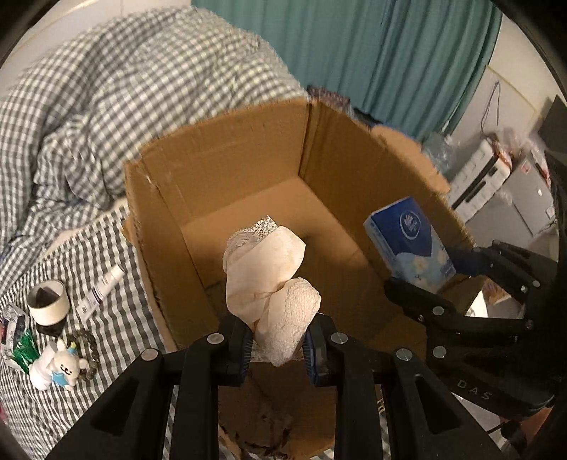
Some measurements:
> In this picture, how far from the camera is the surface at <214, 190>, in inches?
Approx. 11.1 inches
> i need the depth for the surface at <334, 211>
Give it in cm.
Approx. 31.5 centimeters
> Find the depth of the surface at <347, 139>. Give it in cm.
Approx. 23.0 centimeters
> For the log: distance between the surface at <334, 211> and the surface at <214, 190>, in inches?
Approx. 6.9 inches
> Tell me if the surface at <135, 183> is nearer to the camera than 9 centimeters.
No
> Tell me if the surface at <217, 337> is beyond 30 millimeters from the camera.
Yes
